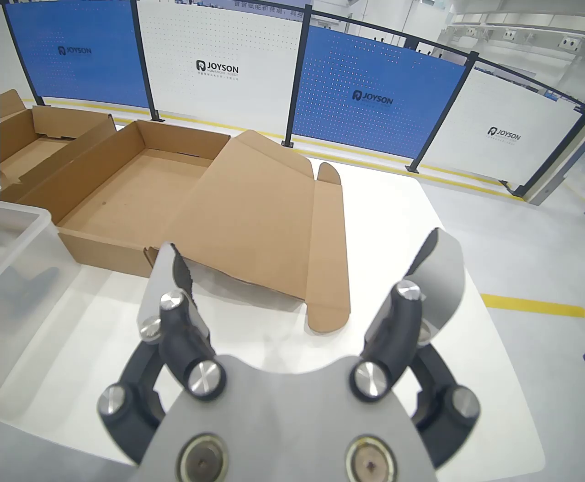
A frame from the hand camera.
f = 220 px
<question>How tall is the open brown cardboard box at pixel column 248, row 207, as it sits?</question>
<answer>roughly 6.6 centimeters</answer>
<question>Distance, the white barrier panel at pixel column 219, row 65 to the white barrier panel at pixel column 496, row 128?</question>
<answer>roughly 284.6 centimeters</answer>
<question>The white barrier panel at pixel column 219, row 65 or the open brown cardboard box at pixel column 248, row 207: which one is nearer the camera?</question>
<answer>the open brown cardboard box</answer>
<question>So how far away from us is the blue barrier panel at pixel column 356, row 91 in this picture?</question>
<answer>roughly 205.6 centimeters</answer>
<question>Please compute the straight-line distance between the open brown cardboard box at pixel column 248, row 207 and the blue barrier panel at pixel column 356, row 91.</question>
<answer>roughly 225.6 centimeters</answer>
